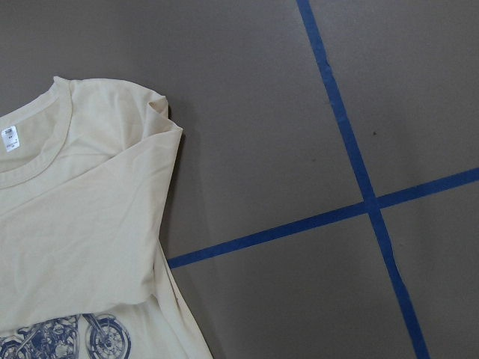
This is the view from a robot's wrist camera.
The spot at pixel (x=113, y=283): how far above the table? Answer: Its height is 2.3 centimetres.
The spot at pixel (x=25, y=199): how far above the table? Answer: It's 0.0 centimetres up.
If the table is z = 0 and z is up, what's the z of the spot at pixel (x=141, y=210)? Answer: Its height is 2.2 centimetres.
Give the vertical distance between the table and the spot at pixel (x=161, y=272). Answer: Its height is 1.6 centimetres.
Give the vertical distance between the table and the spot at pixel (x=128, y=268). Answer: It's 2.5 centimetres up.
